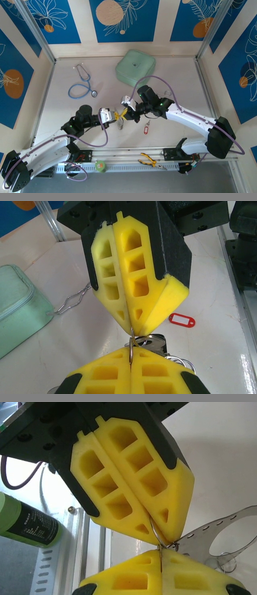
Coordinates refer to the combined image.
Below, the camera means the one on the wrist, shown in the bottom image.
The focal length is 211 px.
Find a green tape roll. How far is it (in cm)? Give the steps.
Position in the image: (20, 520)
Edge pixels: (16, 540), (27, 505)
Span in pixels = sqrt((27 - 16)^2 + (540 - 505)^2) = 37 px
Real span: about 4.9 cm
Depth = focal length * real span / span in pixels = 211 * 4.9 / 37 = 27.9 cm
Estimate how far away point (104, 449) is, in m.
0.092
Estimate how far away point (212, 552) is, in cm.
25.8
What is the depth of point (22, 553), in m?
0.339
